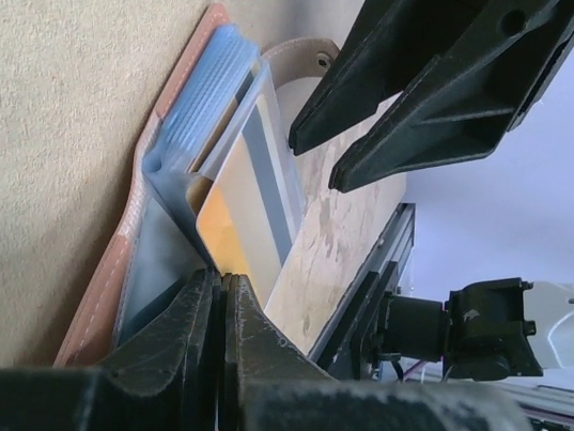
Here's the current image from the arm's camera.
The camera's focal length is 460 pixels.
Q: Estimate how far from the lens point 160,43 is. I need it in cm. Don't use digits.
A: Fourteen centimetres.
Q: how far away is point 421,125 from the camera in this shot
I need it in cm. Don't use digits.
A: Nineteen centimetres.
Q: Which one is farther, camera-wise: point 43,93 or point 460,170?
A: Point 460,170.
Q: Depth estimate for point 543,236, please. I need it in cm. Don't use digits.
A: Seventy centimetres.
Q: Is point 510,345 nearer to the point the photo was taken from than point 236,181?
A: No.
